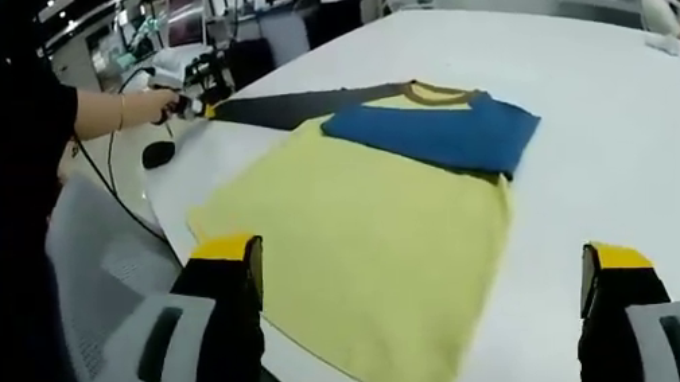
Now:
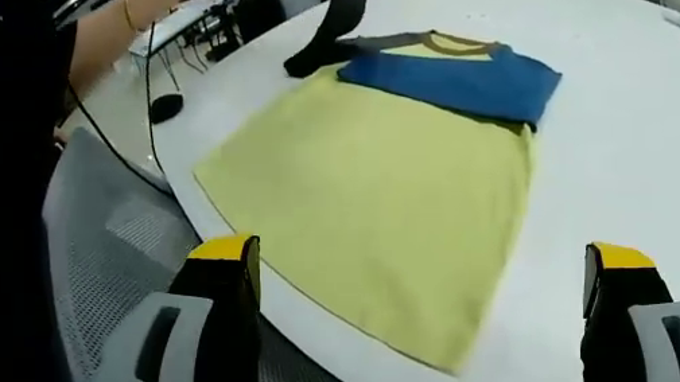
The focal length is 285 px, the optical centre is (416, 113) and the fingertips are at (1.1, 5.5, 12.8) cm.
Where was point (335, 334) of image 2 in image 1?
[323, 376]
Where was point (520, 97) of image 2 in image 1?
[497, 146]
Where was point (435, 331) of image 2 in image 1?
[416, 373]
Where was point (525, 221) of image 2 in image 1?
[503, 268]
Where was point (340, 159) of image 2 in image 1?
[324, 213]
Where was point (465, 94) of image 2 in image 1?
[443, 146]
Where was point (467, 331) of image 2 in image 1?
[447, 373]
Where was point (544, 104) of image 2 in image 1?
[521, 151]
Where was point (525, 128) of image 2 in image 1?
[501, 178]
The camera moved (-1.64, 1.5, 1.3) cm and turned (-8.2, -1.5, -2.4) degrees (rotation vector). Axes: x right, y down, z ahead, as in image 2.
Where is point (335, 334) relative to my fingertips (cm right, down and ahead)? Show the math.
In image 1: (323, 376)
Lens distortion: too large to triangulate
Depth by eye ≈ 15.2 cm
Right of the camera ≈ -5.8 cm
Down from the camera ≈ 15.8 cm
From the fingertips = (right, down, depth) − fingertips = (-5.8, 15.8, 15.2) − (1.1, 5.5, 12.8) = (-6.9, 10.3, 2.4) cm
Would the fingertips close on that exact spot? no
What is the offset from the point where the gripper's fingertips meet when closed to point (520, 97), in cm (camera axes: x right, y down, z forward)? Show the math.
In image 1: (497, 146)
Lens distortion: too large to triangulate
Depth by eye ≈ 32.8 cm
Right of the camera ≈ 12.5 cm
Down from the camera ≈ -2.0 cm
From the fingertips = (right, down, depth) − fingertips = (12.5, -2.0, 32.8) − (1.1, 5.5, 12.8) = (11.4, -7.5, 20.0) cm
Would the fingertips close on that exact spot? no
